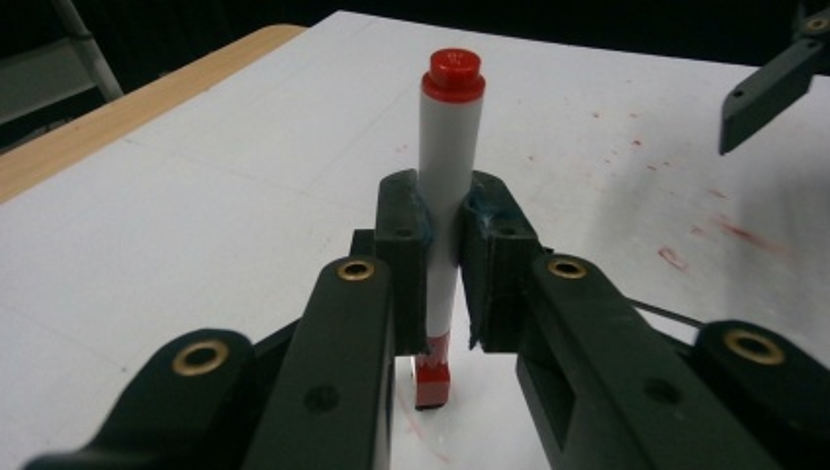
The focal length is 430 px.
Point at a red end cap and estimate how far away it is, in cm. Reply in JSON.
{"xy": [453, 81], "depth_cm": 8.1}
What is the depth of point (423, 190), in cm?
9.8
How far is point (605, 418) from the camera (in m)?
0.052
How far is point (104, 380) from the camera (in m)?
0.163
